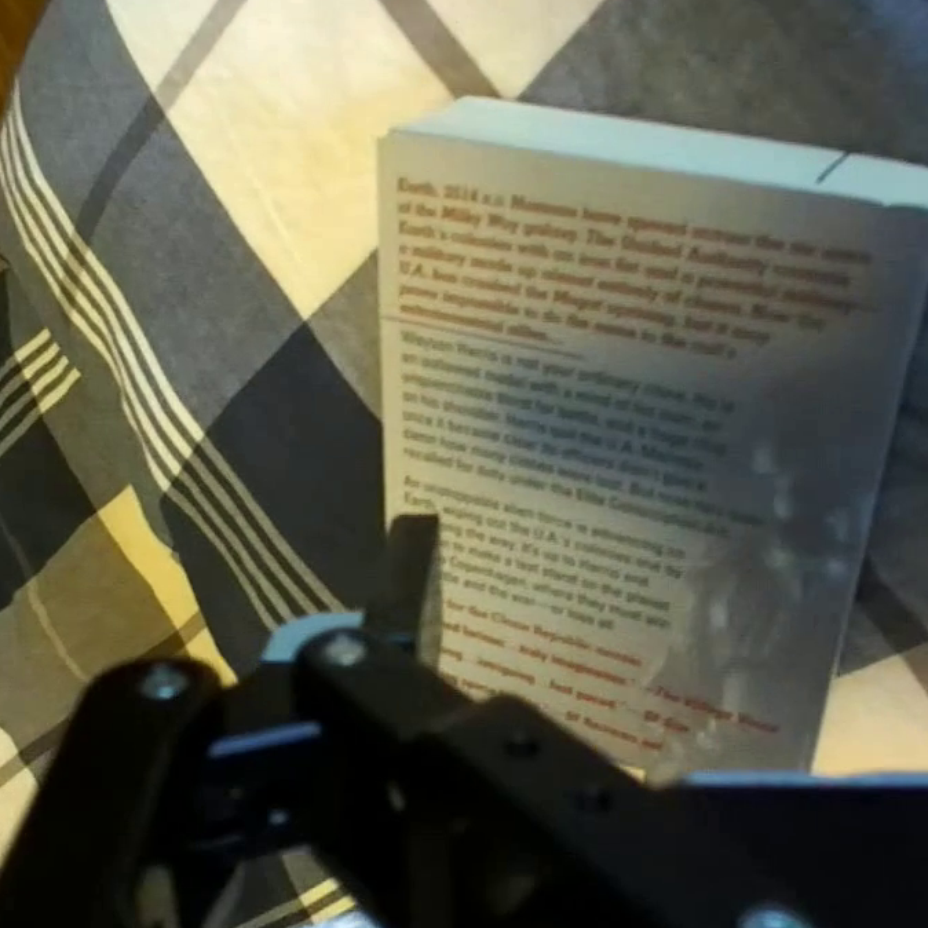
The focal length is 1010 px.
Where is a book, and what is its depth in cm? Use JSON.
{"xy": [653, 277], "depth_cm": 19.0}
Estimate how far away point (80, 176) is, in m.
0.312
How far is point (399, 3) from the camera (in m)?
0.235
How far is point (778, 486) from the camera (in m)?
0.198
